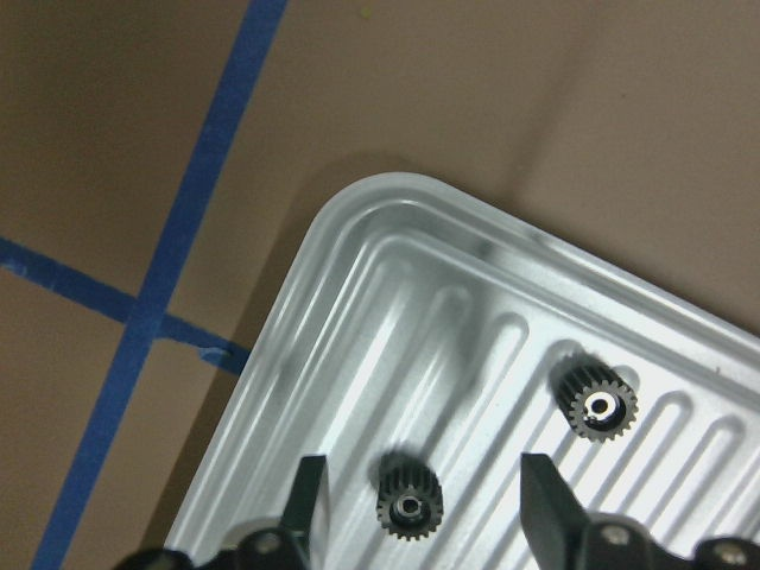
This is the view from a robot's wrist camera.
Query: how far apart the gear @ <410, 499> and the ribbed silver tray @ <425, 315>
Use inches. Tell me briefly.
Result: Between the gear @ <410, 499> and the ribbed silver tray @ <425, 315>, the distance is 2.4in.
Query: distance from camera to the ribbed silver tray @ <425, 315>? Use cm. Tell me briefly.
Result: The distance from the camera to the ribbed silver tray @ <425, 315> is 17.5cm.
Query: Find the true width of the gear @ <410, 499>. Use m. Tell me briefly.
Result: Edge to edge, the gear @ <410, 499> spans 0.021m.
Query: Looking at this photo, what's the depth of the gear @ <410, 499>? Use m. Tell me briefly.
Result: In camera coordinates, the gear @ <410, 499> has a depth of 0.182m.
